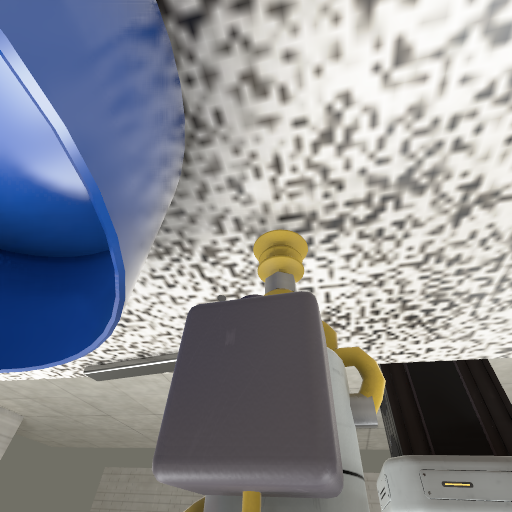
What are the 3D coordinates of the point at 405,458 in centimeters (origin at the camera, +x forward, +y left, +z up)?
(54.8, -27.9, -37.8)

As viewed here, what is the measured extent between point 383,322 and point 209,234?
138 mm

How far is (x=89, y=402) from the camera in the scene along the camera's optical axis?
10.493 feet

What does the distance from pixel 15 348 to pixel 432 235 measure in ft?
0.659

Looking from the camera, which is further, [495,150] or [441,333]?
[441,333]

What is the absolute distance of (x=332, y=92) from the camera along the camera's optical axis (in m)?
0.105

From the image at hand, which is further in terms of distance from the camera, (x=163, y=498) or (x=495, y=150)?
(x=163, y=498)

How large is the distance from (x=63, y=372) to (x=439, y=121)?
1.209 feet

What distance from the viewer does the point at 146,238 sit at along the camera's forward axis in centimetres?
8.8

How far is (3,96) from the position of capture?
10.7 cm

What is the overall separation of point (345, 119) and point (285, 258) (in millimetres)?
57

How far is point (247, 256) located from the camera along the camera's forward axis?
0.166 meters

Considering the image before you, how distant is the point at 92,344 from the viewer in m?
0.100

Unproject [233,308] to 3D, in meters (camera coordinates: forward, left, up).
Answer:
(0.068, 0.005, -0.012)

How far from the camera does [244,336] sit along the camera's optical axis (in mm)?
62

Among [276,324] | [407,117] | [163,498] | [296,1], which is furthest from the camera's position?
[163,498]

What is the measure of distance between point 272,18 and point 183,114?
0.042 meters

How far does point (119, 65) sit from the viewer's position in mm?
64

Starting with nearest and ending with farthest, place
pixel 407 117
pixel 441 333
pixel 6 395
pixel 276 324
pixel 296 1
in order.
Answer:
pixel 276 324 < pixel 296 1 < pixel 407 117 < pixel 441 333 < pixel 6 395

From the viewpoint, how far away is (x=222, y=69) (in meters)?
0.101

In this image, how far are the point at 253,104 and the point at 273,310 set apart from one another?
0.081m

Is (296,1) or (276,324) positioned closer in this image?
(276,324)

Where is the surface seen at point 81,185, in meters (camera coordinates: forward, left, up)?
(0.133, 0.079, 0.032)
